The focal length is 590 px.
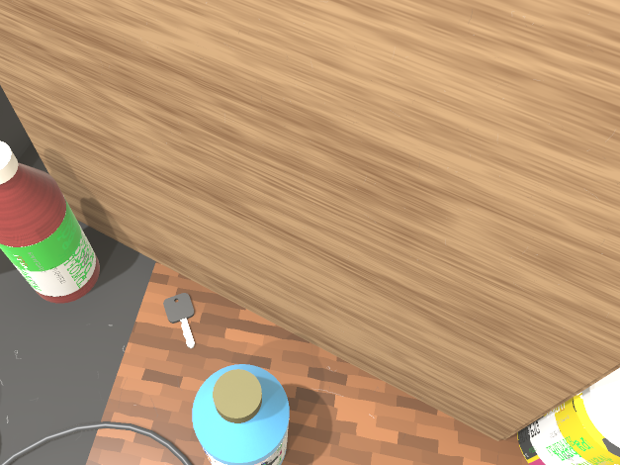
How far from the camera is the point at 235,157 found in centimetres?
34.9

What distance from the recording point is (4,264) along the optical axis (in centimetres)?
55.5

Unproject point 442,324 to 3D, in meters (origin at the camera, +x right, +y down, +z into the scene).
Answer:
(0.085, 0.059, 0.386)

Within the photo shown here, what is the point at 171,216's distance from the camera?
462 millimetres

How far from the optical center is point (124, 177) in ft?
1.47

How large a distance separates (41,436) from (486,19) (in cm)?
46.0

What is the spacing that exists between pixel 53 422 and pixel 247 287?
0.642 feet

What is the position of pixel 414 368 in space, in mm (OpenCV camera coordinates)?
(81, 105, 463)

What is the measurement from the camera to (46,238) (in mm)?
453

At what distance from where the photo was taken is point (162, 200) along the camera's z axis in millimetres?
447

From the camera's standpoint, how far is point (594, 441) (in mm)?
391

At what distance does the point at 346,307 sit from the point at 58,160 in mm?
268

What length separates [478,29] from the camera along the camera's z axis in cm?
20.7

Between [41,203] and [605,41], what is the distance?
384 mm

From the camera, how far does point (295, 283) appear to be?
0.45 m

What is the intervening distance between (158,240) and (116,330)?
0.300 feet

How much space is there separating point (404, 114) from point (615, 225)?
0.10m

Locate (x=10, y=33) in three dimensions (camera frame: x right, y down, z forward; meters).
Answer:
(-0.187, -0.124, 0.361)
